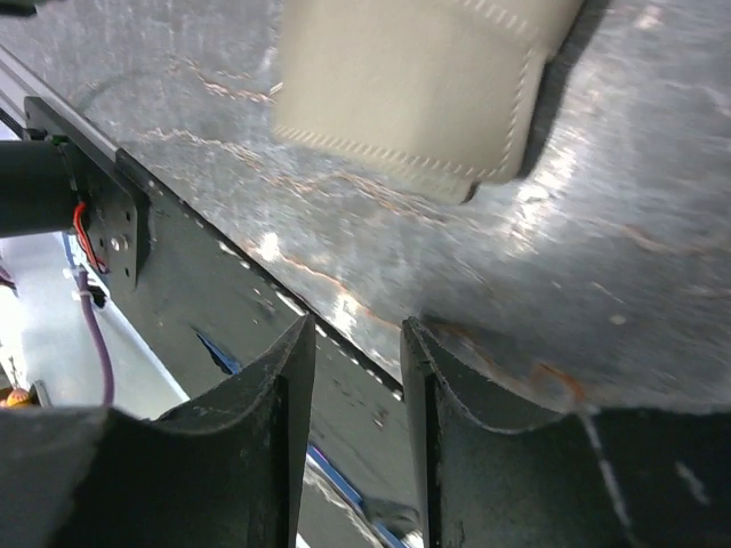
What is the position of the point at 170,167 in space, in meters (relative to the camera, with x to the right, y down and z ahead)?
(-0.104, -0.059, 0.241)

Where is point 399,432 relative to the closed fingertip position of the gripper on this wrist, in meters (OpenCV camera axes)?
(0.016, 0.041, 0.018)

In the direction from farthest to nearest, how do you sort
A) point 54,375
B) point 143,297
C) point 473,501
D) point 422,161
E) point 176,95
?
point 54,375 > point 143,297 > point 176,95 > point 422,161 > point 473,501

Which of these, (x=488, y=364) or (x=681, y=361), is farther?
(x=488, y=364)

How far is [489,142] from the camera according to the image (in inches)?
4.55

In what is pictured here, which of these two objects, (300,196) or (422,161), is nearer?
(422,161)

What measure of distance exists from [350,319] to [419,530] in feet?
0.28

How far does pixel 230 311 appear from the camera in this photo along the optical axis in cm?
22.7

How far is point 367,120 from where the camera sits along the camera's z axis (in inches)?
5.29

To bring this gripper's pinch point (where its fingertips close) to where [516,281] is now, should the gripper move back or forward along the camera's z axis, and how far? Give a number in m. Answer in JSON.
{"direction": "back", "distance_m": 0.024}

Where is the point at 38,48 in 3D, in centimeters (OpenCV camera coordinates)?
(-24.8, -17.3, 33.7)

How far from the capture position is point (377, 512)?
7.20 inches

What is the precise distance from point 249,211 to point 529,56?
135 mm

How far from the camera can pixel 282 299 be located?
0.649 feet

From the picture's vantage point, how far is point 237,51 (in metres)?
0.18

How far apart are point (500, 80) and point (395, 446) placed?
0.13 meters

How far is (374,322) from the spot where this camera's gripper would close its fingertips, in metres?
0.02

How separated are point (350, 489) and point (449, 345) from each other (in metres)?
0.09

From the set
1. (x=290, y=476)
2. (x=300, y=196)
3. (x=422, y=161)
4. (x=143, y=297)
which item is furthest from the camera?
(x=143, y=297)

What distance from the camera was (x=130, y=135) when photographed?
265 mm

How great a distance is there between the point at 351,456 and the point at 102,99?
26.4 cm

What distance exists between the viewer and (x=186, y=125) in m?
0.22

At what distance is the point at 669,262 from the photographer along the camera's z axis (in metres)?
0.10

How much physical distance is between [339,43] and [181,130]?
131 millimetres

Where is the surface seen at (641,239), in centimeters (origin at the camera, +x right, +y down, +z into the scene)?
(6.4, -0.8, 10.2)

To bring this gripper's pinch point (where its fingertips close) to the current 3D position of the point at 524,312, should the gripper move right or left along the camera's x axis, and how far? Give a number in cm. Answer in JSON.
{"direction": "right", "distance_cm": 4.7}

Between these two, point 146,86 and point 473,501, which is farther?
point 146,86
